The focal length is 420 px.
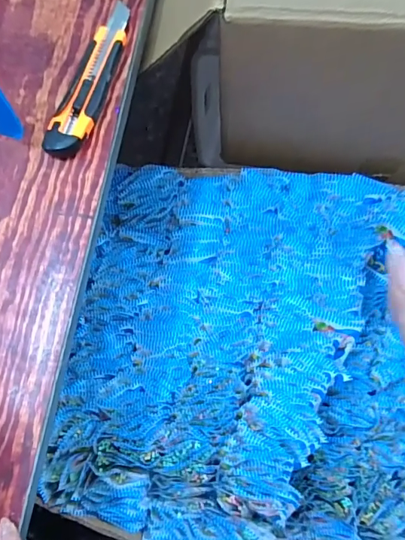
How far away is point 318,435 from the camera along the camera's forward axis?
1.708ft

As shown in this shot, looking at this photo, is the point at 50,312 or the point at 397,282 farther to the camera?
the point at 397,282

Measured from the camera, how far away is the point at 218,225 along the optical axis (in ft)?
1.920

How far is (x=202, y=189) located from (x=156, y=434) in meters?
0.335

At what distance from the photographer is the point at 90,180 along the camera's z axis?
0.421m

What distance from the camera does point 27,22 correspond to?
0.467 m

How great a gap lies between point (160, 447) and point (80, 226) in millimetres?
293

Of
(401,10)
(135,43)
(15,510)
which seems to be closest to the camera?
(15,510)

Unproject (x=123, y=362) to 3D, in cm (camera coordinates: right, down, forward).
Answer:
(-10.6, 12.4, 54.0)

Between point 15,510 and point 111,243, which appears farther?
point 111,243

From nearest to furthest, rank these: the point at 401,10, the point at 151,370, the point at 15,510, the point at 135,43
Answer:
1. the point at 15,510
2. the point at 401,10
3. the point at 135,43
4. the point at 151,370

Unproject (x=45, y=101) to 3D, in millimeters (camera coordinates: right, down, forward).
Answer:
(-165, -175, 443)

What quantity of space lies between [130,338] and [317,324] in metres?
0.244

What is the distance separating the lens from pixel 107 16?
464mm

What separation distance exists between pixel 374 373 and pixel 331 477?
16.0 cm

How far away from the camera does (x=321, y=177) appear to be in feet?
1.907

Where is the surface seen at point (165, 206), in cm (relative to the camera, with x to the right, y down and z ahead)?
(-5.2, -8.5, 58.3)

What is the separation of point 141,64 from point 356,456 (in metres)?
0.573

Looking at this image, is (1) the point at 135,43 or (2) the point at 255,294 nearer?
(1) the point at 135,43

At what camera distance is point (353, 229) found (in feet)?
1.863

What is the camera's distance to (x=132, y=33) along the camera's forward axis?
457mm

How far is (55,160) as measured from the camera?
0.427 metres

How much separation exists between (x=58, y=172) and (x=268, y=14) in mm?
235
